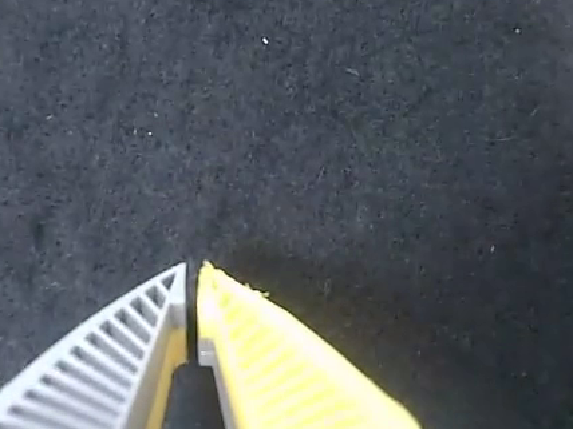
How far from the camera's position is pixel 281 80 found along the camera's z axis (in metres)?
0.156

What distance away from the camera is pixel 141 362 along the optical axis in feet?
0.326

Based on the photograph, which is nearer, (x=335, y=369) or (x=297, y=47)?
(x=335, y=369)

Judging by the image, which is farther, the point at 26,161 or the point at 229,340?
the point at 26,161

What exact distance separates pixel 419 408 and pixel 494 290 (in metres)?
0.034

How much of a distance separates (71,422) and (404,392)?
8.6 centimetres

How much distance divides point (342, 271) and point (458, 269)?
28 millimetres

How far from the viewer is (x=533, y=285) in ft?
0.512

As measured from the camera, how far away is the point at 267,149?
15.3 centimetres

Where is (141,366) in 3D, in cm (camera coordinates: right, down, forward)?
(-2.4, 2.5, 9.9)

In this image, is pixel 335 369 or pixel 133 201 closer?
pixel 335 369

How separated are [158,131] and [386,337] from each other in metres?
0.075

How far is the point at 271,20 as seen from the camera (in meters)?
0.158

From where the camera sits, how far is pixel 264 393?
9.6cm

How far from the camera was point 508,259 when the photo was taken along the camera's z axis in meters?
0.156

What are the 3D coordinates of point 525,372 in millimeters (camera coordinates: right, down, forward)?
(56, 37, 153)

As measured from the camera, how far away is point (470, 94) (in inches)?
6.37

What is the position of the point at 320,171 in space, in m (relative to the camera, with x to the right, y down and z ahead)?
(0.008, -0.011, 0.154)

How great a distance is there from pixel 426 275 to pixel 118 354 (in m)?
0.081

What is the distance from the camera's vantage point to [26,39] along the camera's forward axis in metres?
0.150

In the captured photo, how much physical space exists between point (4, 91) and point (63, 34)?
0.021 metres
